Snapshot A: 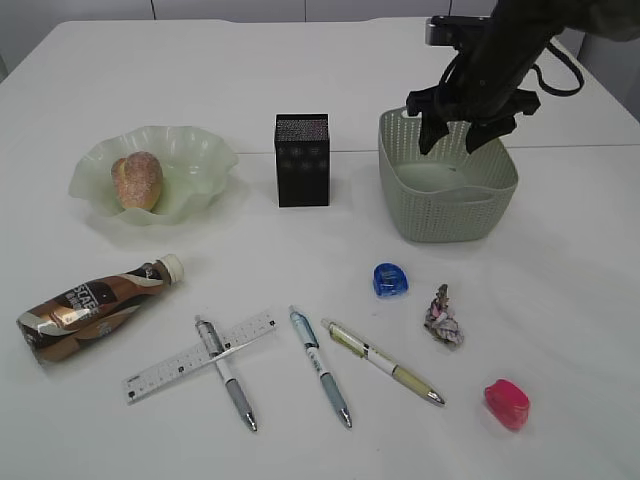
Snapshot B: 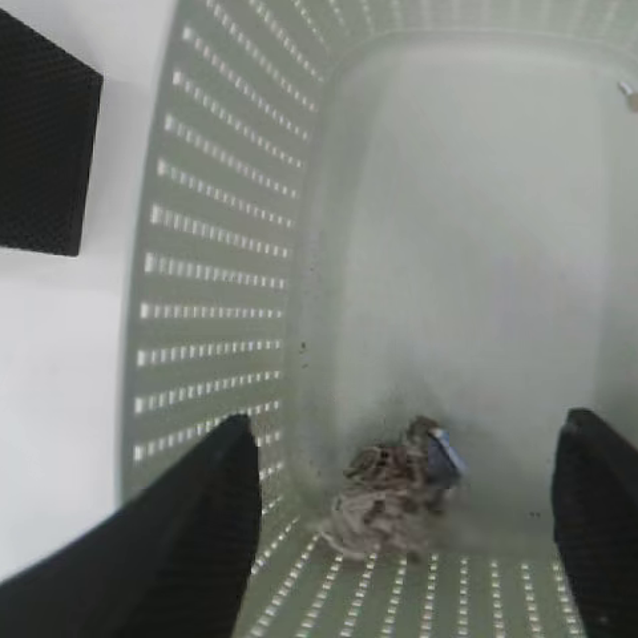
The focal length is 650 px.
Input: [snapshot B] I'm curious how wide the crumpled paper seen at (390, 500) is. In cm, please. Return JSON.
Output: {"value_cm": 3.7}
